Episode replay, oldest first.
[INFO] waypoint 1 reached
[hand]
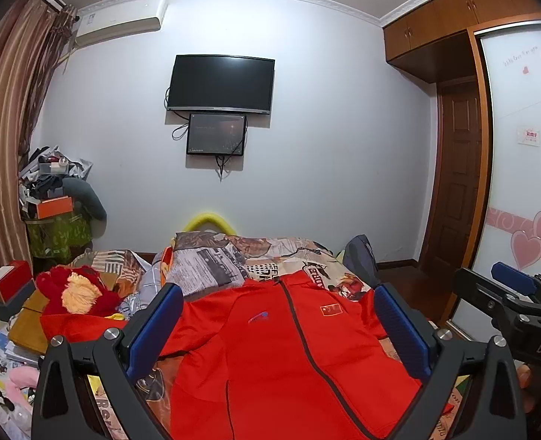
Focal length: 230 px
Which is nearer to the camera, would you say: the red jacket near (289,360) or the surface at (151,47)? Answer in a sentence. Pretty sure it's the red jacket near (289,360).
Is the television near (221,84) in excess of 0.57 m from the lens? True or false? True
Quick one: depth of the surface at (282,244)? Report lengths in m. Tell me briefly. 1.01 m.
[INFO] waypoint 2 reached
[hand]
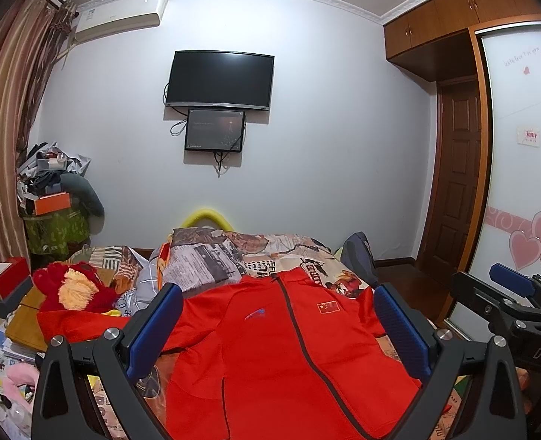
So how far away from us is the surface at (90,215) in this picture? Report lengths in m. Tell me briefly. Close to 1.41 m.
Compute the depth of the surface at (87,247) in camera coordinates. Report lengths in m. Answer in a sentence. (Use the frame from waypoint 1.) The depth is 1.36 m.
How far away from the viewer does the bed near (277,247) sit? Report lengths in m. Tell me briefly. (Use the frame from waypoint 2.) 0.97 m or so.
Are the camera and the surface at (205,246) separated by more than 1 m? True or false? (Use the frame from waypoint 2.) False
